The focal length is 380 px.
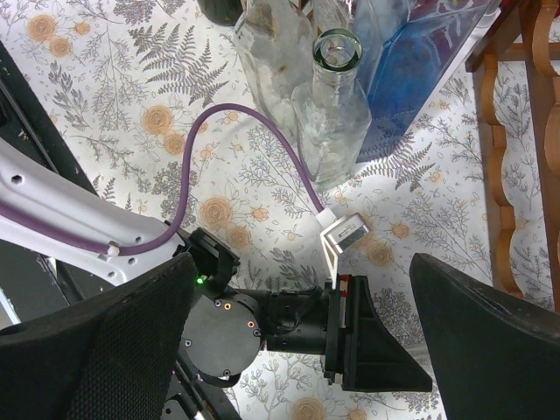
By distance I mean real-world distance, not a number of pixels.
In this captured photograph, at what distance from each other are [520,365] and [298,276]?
38.8cm

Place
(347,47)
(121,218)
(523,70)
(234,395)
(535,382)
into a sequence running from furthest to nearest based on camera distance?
(523,70) > (234,395) > (121,218) > (347,47) > (535,382)

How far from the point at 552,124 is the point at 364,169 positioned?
20.5cm

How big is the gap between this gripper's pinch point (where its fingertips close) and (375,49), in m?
0.166

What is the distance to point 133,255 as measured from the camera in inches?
12.05

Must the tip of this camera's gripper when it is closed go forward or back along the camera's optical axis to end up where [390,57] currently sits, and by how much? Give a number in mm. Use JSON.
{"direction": "forward", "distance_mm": 94}

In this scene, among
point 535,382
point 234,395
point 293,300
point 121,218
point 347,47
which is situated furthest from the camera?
point 234,395

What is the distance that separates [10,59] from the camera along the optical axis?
1.758ft

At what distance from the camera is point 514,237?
0.440 meters

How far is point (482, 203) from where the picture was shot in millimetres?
451

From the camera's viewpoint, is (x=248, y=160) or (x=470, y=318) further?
(x=248, y=160)

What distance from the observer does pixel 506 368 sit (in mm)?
76

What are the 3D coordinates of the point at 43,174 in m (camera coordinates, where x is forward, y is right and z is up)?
(0.255, -0.153, 0.023)

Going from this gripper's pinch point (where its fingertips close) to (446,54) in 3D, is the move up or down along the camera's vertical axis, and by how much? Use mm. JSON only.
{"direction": "up", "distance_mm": 126}

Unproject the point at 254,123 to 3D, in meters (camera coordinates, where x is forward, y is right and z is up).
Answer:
(0.492, -0.032, 0.111)

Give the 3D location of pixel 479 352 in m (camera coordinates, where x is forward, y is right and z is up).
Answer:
(0.088, 0.049, -0.035)

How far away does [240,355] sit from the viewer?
278 mm

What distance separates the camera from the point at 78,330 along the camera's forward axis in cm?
7.7

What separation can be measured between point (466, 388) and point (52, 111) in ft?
1.885

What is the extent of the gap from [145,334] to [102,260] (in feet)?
0.693

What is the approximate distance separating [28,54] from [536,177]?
688 millimetres

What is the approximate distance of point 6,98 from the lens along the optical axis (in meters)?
0.526

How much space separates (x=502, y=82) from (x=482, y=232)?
0.659ft

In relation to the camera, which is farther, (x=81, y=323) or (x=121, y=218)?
(x=121, y=218)

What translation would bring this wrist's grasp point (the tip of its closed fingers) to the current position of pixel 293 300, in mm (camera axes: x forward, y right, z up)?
(204, 3, -64)

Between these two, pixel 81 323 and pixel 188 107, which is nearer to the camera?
pixel 81 323

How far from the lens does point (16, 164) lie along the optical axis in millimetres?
240
